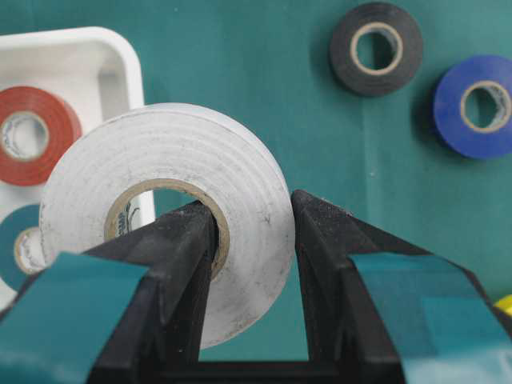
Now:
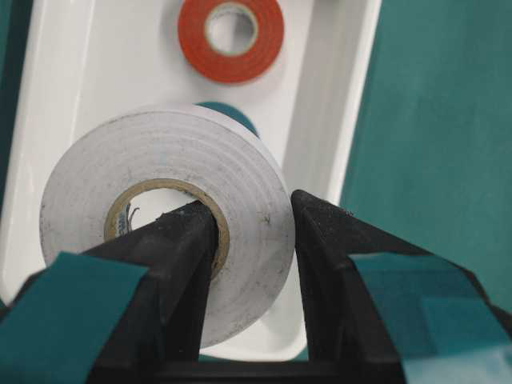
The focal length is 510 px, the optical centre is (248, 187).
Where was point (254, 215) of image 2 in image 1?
moved
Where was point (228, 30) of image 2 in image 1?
[31, 134]
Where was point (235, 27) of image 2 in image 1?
[36, 129]
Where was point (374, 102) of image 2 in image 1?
hidden
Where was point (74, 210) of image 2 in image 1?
moved
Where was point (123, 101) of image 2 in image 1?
out of view
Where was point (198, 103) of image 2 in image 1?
[16, 208]
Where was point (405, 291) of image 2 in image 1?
on the gripper
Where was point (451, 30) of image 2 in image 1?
[232, 79]
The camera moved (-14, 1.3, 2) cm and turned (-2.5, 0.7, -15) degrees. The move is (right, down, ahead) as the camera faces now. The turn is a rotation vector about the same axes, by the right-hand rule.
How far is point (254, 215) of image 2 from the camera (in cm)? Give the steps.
Same point in image 1: it moved, so can't triangulate
Depth by eye ~ 14.1 cm
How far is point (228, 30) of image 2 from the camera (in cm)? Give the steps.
Same point in image 1: (31, 134)
Lens distortion: small
Corrected for the turn = (31, 134) rotated by (2.5, -0.7, 15) degrees = (46, 55)
Disparity in x = 46 - 228 = -182 px
Pixels from centre = 46 - 248 = -202 px
Depth = (focal length * move right - pixels from centre * move ahead) / disparity = (510 * (-14) - (-202) * 2) / (-182) = (-7140 - (-404)) / (-182) = -6736 / (-182) = 37.0 cm
